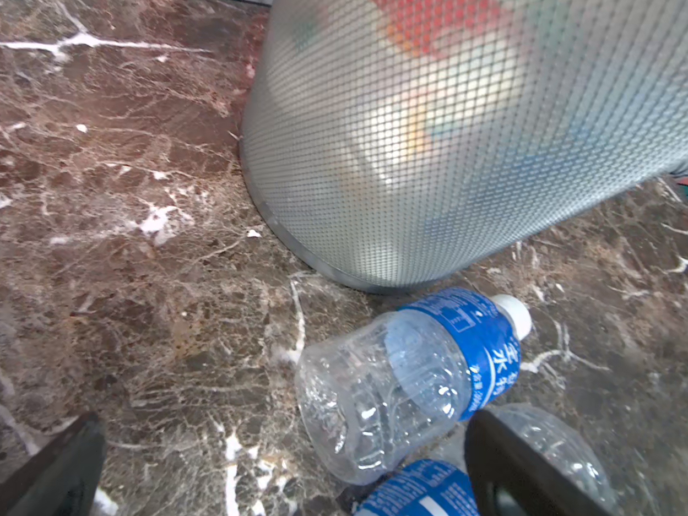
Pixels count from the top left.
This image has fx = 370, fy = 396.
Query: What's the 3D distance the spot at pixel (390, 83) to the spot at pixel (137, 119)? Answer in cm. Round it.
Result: approx. 20 cm
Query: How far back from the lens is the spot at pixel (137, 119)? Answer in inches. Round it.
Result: approx. 10 in
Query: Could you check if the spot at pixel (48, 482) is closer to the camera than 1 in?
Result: no
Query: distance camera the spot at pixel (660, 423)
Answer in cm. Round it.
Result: approx. 37 cm
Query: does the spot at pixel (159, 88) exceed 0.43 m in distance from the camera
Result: no
